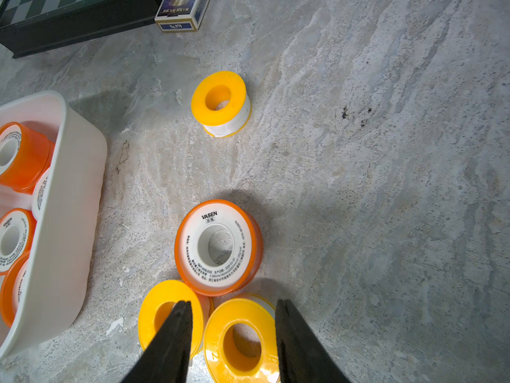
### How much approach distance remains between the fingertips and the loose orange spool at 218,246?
8.6 cm.

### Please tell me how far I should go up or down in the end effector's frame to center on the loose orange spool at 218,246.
Shift 3.9 cm down.

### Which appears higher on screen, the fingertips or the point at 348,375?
The fingertips are higher in the picture.

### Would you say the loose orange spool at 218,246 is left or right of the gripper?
Looks like left.

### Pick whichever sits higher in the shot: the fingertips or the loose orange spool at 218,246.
In the shot, the loose orange spool at 218,246 appears higher than the fingertips.

